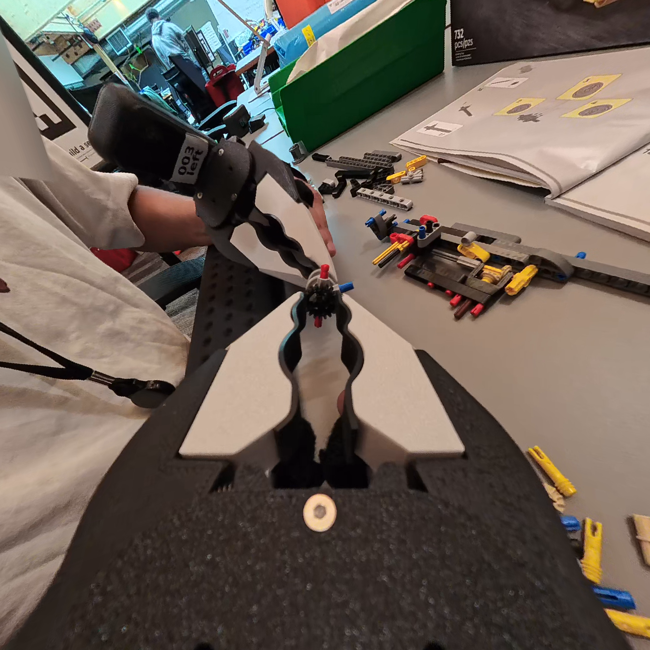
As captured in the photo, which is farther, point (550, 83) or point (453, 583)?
point (550, 83)

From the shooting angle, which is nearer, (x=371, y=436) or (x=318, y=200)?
(x=371, y=436)

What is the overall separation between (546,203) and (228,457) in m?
0.278

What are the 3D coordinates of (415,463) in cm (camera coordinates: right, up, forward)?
(2.1, -3.2, 6.2)

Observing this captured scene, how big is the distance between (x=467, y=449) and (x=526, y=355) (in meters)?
0.126

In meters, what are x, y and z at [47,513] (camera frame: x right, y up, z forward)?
(-0.163, -0.111, 0.160)

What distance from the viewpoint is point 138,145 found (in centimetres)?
17.7

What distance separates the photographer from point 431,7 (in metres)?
0.397

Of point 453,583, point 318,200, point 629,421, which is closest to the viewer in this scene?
point 453,583

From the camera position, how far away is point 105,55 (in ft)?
14.756

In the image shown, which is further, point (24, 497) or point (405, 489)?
point (24, 497)

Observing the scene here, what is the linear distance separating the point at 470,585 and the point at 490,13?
0.599 metres

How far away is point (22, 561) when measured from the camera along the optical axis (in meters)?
0.149

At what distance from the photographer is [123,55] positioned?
4581 mm

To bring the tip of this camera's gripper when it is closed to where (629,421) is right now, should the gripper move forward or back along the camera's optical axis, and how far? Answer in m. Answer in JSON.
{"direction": "back", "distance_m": 0.028}

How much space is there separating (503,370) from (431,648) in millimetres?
150

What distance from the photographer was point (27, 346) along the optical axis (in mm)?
197

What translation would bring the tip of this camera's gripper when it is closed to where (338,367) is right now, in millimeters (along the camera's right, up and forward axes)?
(11, -47, 54)

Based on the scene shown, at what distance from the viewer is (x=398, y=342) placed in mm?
98

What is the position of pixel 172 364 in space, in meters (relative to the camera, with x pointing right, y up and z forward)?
(-0.164, -0.042, 0.294)

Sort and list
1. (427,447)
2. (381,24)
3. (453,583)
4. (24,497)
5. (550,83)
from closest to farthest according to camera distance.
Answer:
(453,583) < (427,447) < (24,497) < (550,83) < (381,24)

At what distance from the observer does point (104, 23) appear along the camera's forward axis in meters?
4.295

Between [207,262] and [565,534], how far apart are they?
0.391 meters

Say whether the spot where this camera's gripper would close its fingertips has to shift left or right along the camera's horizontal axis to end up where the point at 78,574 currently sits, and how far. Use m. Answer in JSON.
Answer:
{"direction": "left", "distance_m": 0.040}

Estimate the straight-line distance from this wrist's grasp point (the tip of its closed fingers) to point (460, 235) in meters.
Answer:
0.145

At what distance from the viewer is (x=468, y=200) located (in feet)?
0.836

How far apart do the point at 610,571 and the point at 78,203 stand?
524 mm
